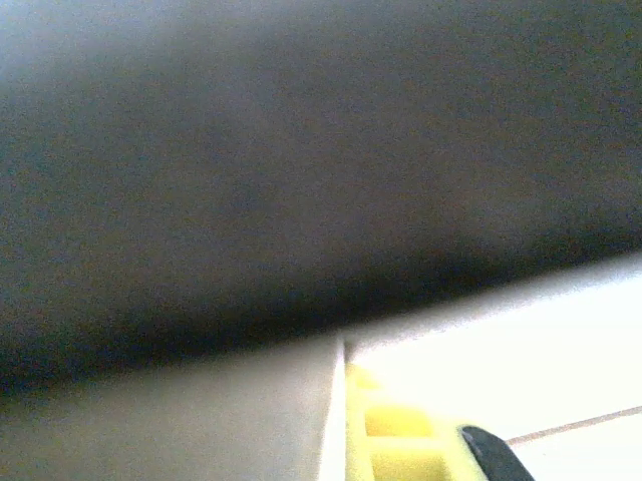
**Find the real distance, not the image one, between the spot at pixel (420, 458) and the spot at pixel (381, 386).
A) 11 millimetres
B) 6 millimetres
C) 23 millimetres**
C)

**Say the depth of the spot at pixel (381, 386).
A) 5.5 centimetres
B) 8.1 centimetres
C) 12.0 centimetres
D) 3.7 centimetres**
B)

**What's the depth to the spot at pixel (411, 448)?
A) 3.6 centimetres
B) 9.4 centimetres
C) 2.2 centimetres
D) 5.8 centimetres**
D)

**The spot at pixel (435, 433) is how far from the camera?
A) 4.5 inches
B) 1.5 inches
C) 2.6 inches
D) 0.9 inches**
C)

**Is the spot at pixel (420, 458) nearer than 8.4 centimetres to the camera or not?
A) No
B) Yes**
B)

